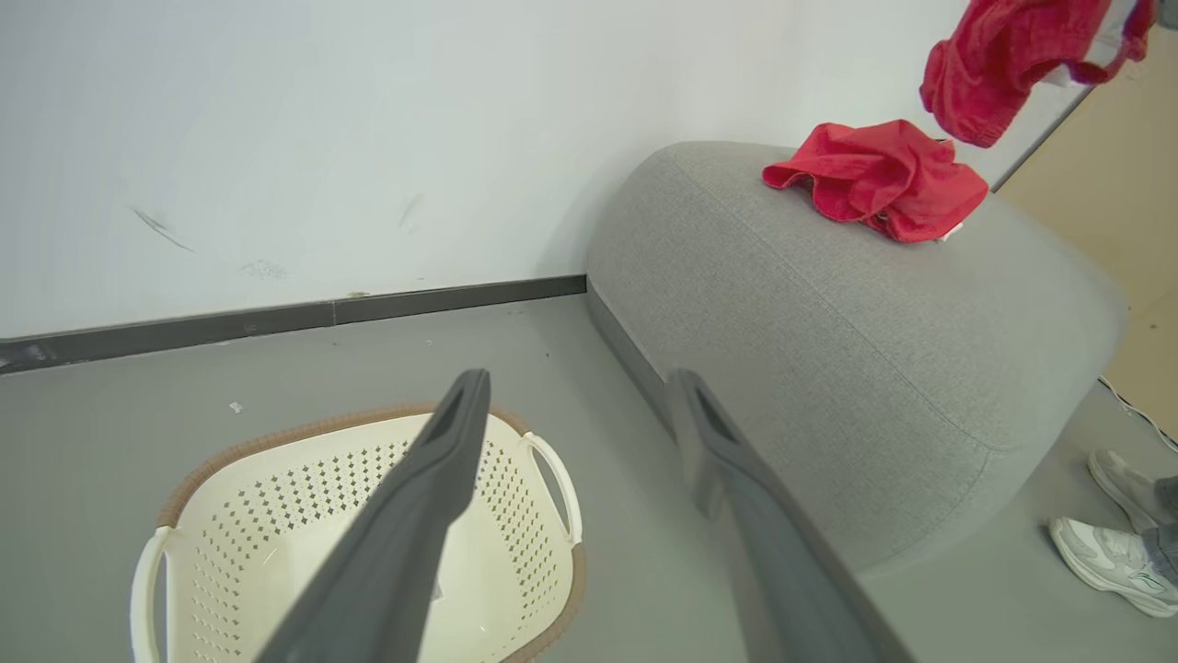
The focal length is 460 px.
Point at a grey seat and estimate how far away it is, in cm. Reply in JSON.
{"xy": [829, 321], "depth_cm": 42.8}
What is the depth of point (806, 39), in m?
0.643
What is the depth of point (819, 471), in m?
0.438
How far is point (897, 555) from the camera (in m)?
0.418
